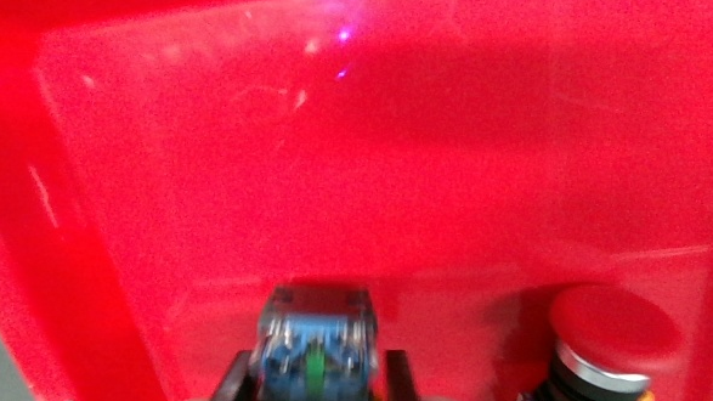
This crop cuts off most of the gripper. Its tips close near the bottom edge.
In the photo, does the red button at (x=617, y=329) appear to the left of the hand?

no

